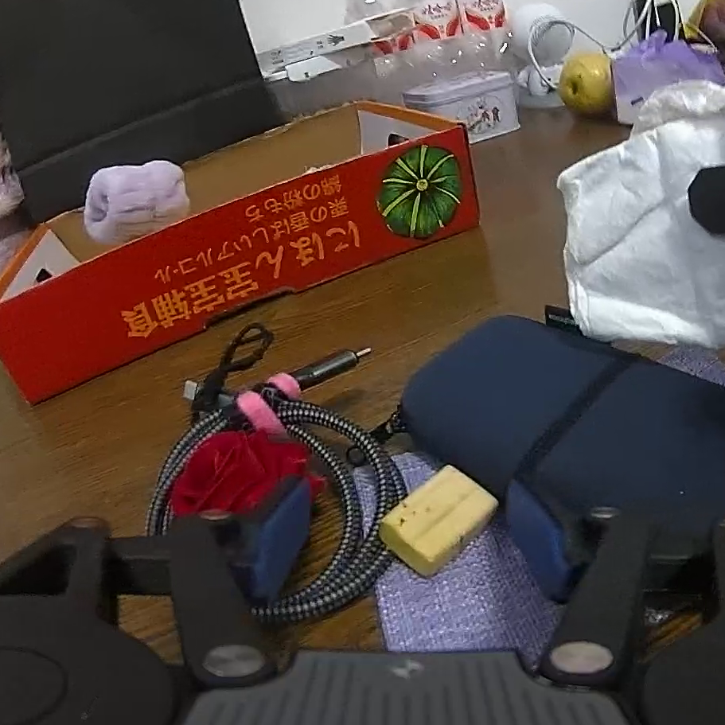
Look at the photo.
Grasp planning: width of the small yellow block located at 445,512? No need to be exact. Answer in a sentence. I'd say 2 cm.
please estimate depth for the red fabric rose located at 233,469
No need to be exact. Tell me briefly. Close to 18 cm.
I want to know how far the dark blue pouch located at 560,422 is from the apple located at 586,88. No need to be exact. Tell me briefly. Estimated: 49 cm.
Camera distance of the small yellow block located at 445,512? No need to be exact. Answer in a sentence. The small yellow block located at 445,512 sits about 17 cm away.
